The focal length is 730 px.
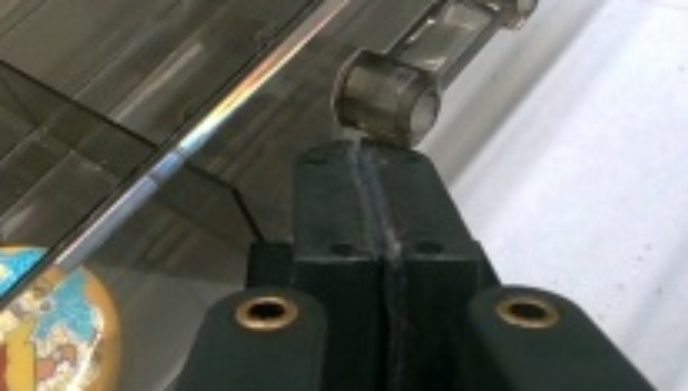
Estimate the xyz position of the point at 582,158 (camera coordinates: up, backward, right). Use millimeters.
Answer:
(9, -191, 62)

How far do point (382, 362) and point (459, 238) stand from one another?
0.059ft

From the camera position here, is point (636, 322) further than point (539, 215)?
No

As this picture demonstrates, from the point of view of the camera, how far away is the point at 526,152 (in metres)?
0.197

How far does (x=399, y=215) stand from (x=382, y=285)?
13mm

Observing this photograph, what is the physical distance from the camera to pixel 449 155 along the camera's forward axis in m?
0.203

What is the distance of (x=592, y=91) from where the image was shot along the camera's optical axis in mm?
206

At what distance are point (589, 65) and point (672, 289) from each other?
0.250 ft

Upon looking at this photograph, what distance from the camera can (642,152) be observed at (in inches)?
7.41

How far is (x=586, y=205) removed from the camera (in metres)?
0.182

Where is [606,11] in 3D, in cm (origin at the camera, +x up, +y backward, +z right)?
(5.5, -22.5, 7.9)

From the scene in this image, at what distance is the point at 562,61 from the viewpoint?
0.707ft

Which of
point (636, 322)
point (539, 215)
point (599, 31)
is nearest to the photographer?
point (636, 322)

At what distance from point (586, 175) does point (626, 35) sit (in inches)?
2.12

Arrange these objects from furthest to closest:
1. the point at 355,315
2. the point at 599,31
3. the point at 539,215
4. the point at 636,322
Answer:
the point at 599,31, the point at 539,215, the point at 636,322, the point at 355,315

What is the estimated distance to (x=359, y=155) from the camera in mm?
117

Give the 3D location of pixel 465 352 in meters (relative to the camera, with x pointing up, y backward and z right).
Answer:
(-0.017, -0.079, 0.013)

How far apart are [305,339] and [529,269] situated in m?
0.112

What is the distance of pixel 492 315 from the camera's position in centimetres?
7.8

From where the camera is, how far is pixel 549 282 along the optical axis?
0.170 meters
